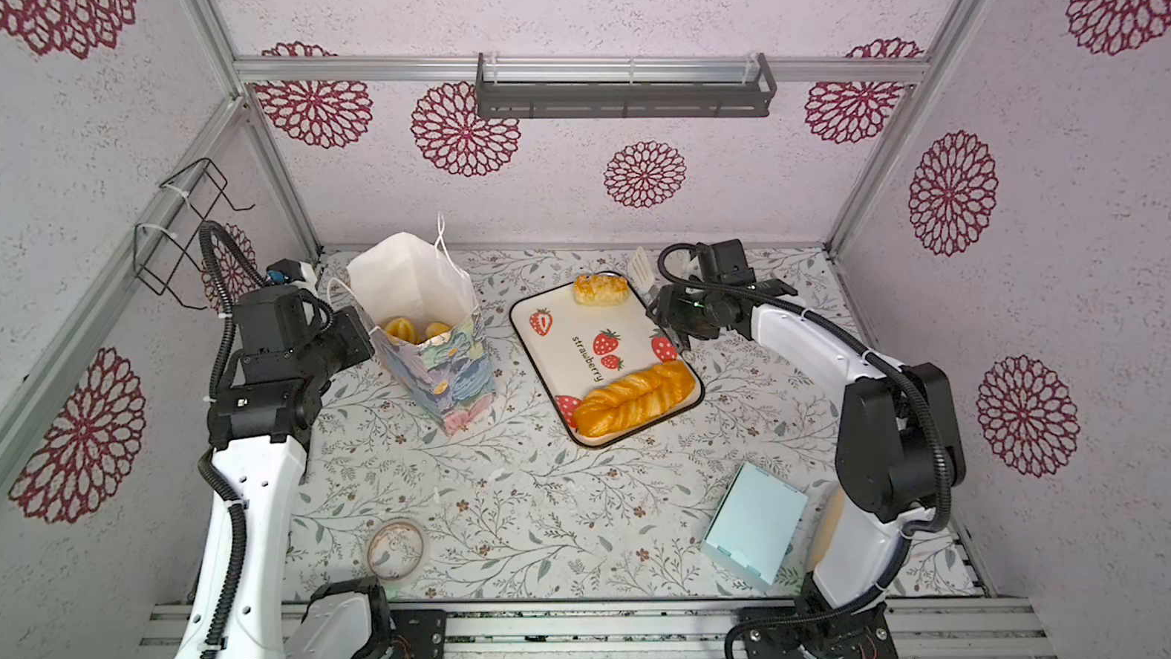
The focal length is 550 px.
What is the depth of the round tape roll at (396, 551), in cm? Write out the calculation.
Opposite edges: (367, 551), (424, 551)
True span ~ 8.8 cm
Span in pixels = 424 - 367 = 57 px
Distance = focal length * true span / span in pixels = 550 * 8.8 / 57 = 84.9 cm
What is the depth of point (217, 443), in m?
0.48
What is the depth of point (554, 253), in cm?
124.1
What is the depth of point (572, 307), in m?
1.13
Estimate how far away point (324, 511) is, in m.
0.88
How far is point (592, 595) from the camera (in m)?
0.80
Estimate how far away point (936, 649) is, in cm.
75.6
